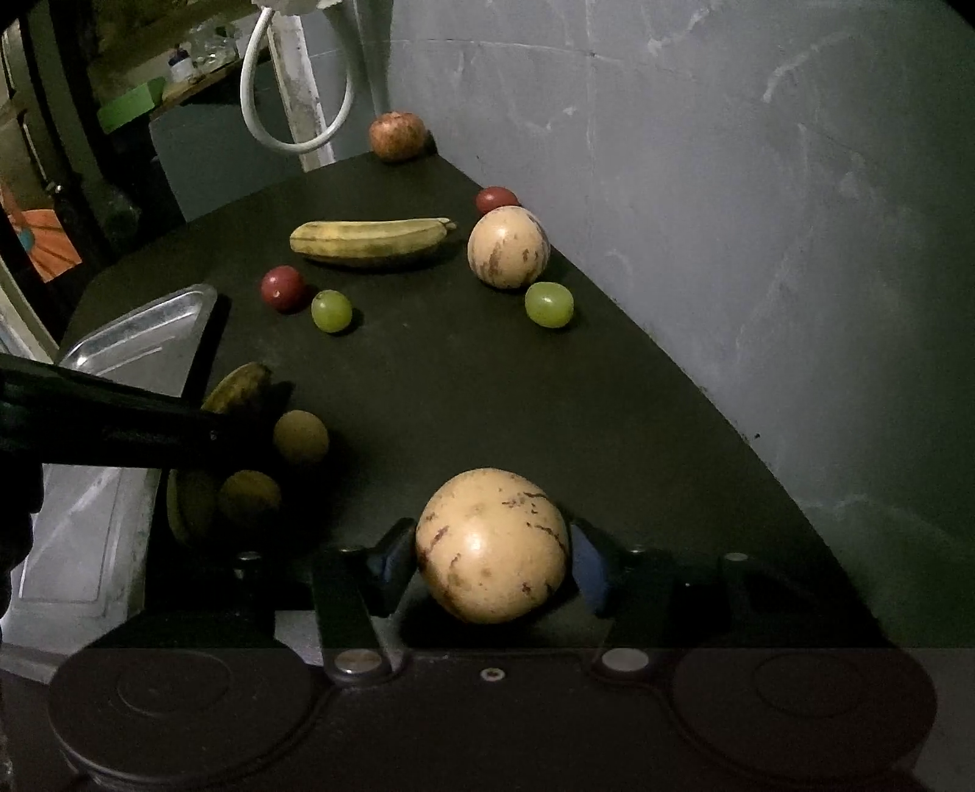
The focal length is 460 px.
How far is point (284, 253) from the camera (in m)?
0.337
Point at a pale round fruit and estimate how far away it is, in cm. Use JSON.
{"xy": [492, 540], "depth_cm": 12.9}
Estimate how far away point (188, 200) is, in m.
0.865
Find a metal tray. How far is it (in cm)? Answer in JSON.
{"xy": [106, 501], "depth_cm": 20.1}
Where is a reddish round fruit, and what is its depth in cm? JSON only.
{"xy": [489, 196], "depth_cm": 31.4}
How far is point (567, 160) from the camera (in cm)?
24.6
